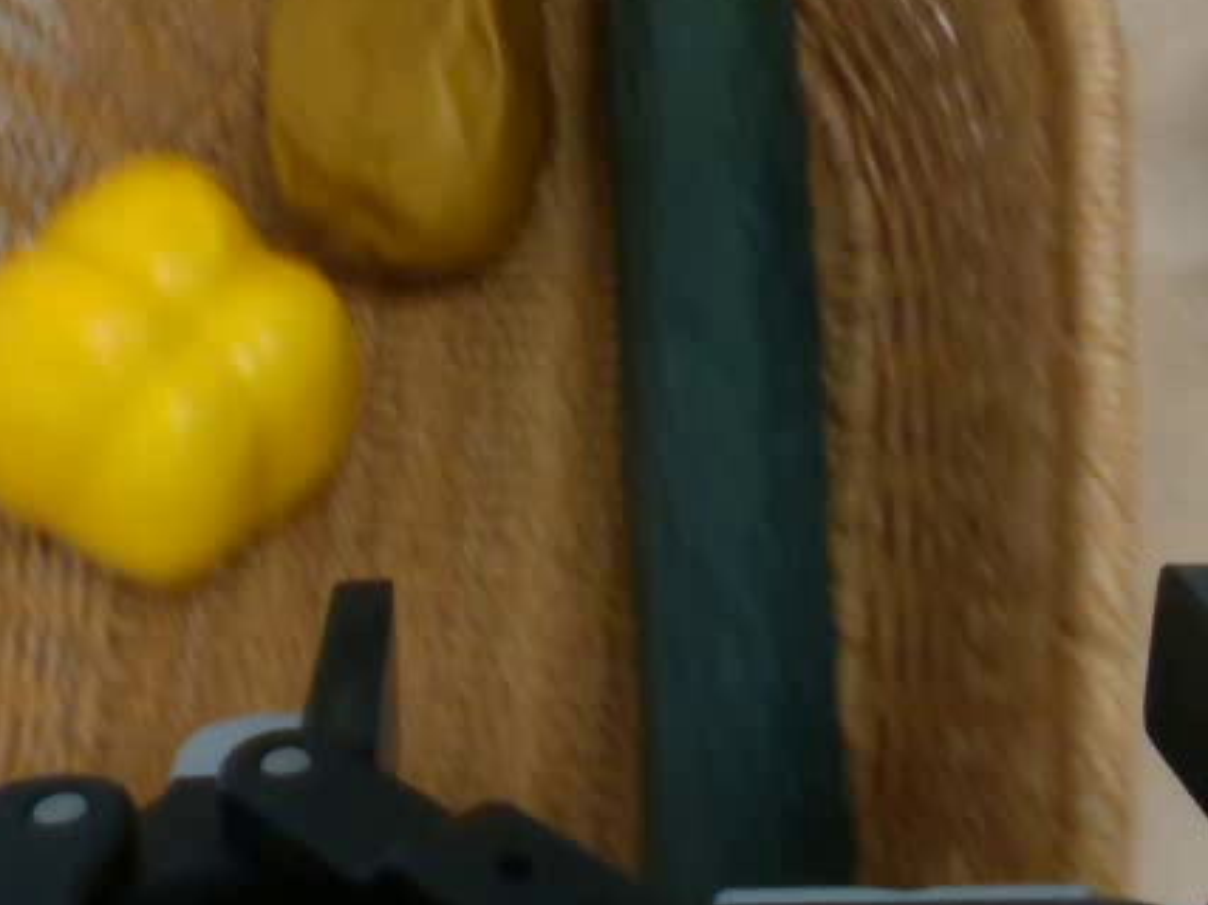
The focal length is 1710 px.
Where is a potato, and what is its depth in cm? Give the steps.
Location: (405, 46)
Opposite edges: (267, 43), (544, 43)
Size in pixels = 544 − 267 = 277 px
True size ≈ 5.7 cm
Depth = focal length × true size / size in pixels = 1710 × 5.7 / 277 = 35.2 cm
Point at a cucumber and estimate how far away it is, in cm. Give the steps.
Location: (719, 405)
Opposite edges: (622, 355), (820, 344)
Size in pixels = √((820 − 622)² + (355 − 344)²) = 198 px
True size ≈ 3.6 cm
Depth = focal length × true size / size in pixels = 1710 × 3.6 / 198 = 31.1 cm
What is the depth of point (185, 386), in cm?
32.4
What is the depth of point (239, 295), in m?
0.333
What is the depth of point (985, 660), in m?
0.294
